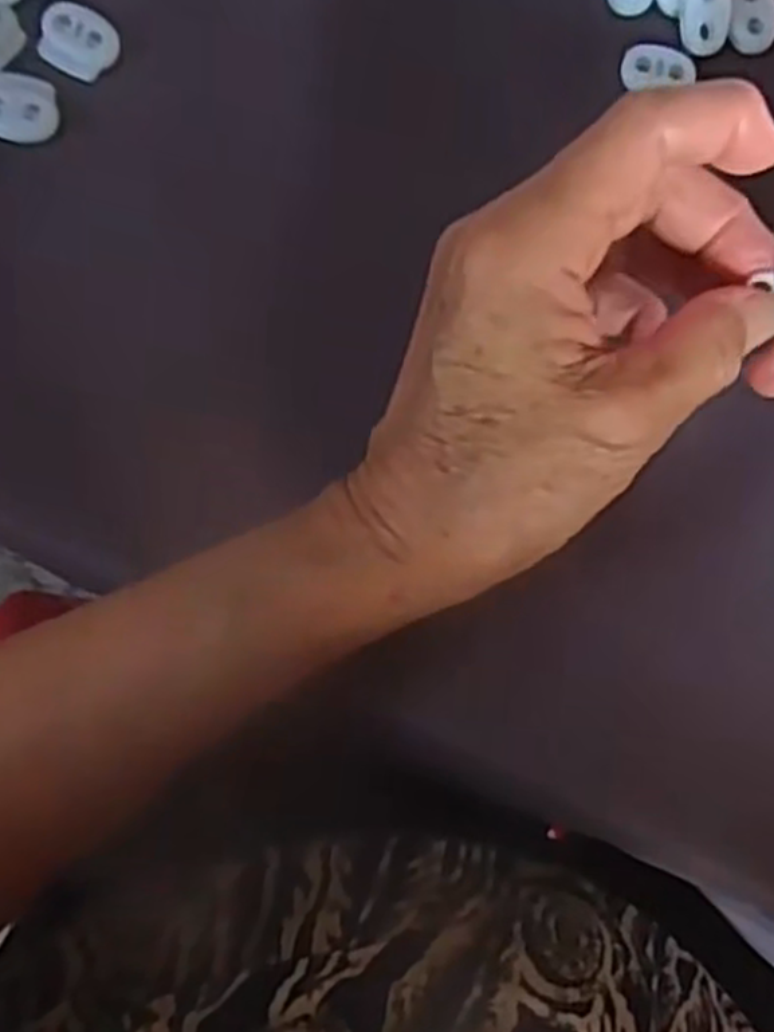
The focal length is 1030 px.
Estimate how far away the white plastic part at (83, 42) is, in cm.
30.3
